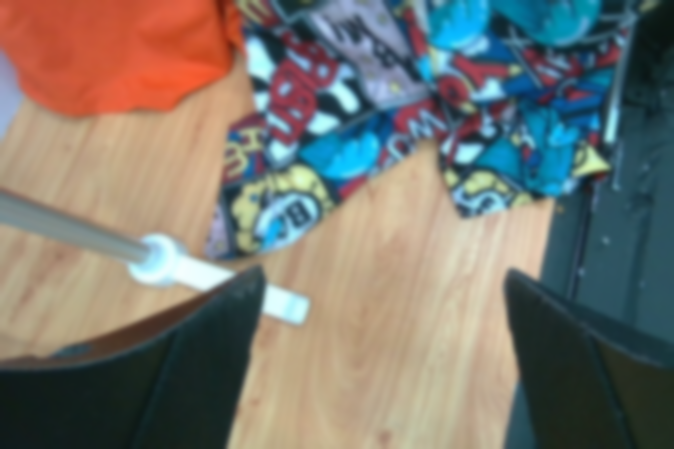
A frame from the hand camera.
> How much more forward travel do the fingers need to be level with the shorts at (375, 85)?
0.34 m
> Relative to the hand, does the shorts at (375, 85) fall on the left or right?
Left
